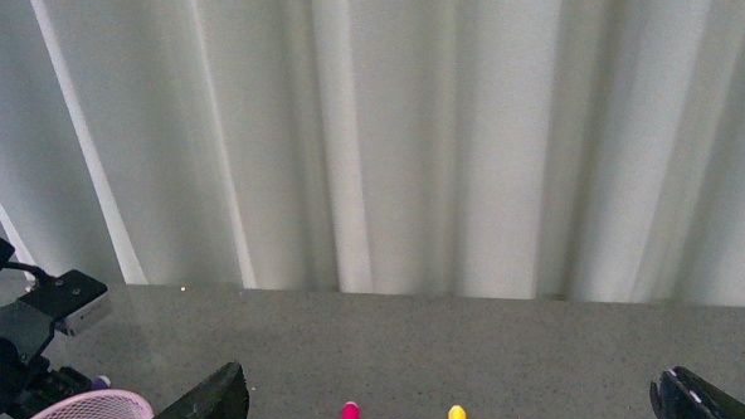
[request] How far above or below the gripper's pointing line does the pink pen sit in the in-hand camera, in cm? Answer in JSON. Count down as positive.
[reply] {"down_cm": 27.8}
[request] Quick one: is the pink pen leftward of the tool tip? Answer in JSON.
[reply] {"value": true}
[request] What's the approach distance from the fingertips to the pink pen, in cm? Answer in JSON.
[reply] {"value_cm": 25.6}
